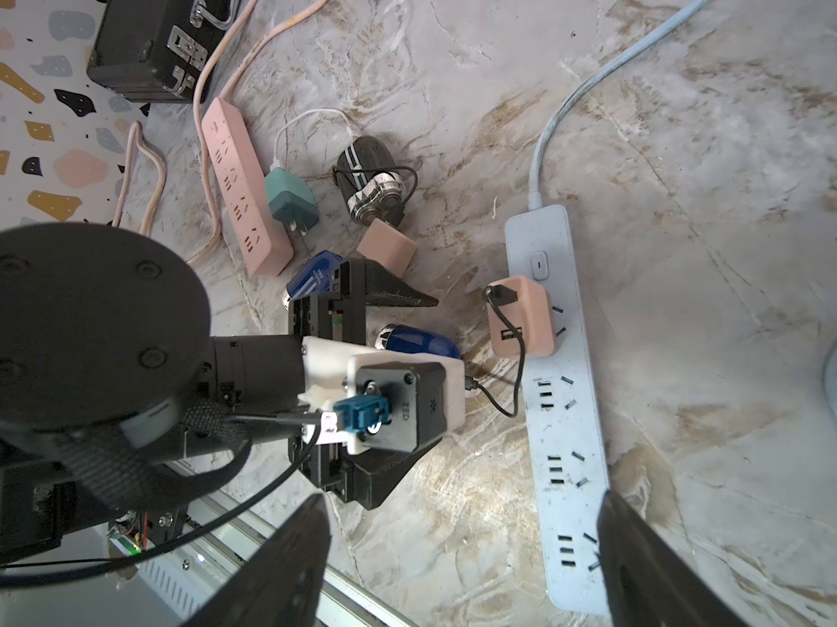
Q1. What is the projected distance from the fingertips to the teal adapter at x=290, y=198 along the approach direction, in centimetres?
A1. 27.7 cm.

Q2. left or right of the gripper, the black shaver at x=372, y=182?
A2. Left.

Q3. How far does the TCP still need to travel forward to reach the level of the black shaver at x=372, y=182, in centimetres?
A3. 24.8 cm.

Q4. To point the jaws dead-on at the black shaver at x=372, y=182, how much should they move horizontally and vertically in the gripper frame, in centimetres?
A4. Left 8.0 cm / up 4.6 cm.

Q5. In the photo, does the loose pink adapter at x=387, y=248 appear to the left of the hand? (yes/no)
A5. Yes.

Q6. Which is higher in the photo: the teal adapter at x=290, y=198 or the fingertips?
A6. The teal adapter at x=290, y=198.

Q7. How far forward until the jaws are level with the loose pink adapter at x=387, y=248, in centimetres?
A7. 21.7 cm.

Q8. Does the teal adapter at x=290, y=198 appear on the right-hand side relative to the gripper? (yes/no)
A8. No.

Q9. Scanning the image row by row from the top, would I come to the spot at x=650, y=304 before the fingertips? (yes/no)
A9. Yes.

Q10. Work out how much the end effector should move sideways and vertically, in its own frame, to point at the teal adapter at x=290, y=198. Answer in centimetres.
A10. Left 16.7 cm / up 2.8 cm.

